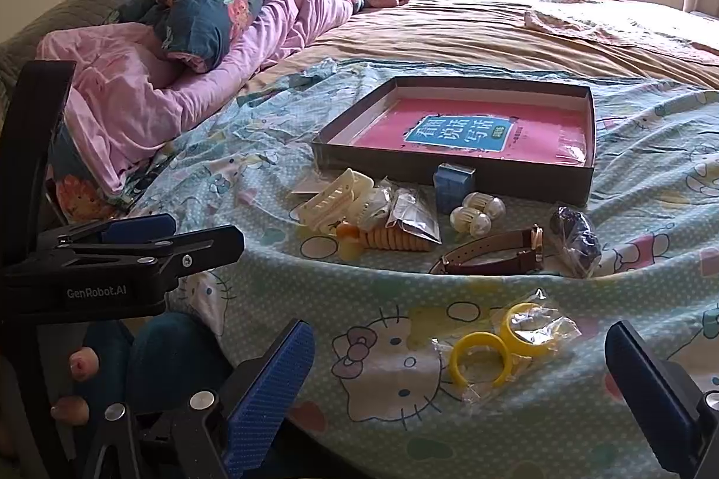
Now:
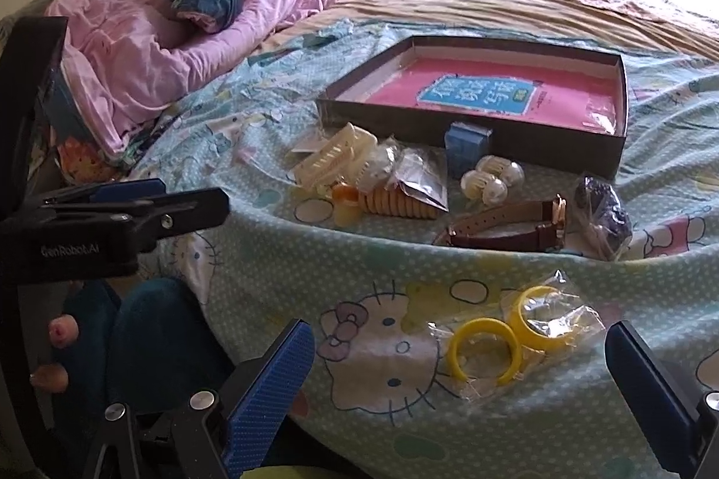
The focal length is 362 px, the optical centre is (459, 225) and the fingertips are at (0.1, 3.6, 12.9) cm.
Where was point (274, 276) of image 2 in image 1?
[287, 308]
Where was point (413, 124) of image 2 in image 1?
[404, 165]
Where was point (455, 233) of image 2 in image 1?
[448, 263]
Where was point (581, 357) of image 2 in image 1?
[562, 359]
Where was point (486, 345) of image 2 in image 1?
[481, 355]
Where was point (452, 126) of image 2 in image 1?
[439, 167]
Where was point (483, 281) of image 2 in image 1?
[474, 302]
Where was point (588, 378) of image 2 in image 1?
[569, 376]
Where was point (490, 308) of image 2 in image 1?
[482, 323]
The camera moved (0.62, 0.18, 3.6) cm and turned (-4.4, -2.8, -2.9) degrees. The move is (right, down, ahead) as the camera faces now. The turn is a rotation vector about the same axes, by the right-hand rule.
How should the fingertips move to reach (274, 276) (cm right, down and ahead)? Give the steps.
In image 1: (287, 308)
Lens distortion: large, but it has little effect on this depth
Without the rotation = (287, 308) rotated by (4.4, 2.8, 2.9) degrees = (307, 270)
Shift in x = 307 − 274 = 33 px
Pixels from centre = 307 − 459 = -152 px
Depth = (focal length × move right − pixels from centre × move ahead) / shift = (362 × 0.62 − (-152) × 3.6) / 33 = (224.44 − (-547.2)) / 33 = 771.64 / 33 = 23.4 cm
Right of the camera ≈ -13.3 cm
Down from the camera ≈ 3.7 cm
From the fingertips = (right, down, depth) − fingertips = (-13.3, 3.7, 23.4) − (0.1, 3.6, 12.9) = (-13.4, 0.1, 10.5) cm
Between the fingers? no
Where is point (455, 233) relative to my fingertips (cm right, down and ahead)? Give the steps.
In image 1: (448, 263)
Lens distortion: too large to triangulate
Depth by eye ≈ 22.3 cm
Right of the camera = (x − centre x) × depth / focal length = (455 − 459) × 22.3 / 362 = -0.2 cm
Down from the camera = (y − centre y) × depth / focal length = (233 − 225) × 22.3 / 362 = 0.5 cm
From the fingertips = (right, down, depth) − fingertips = (-0.2, 0.5, 22.3) − (0.1, 3.6, 12.9) = (-0.3, -3.1, 9.4) cm
Between the fingers? no
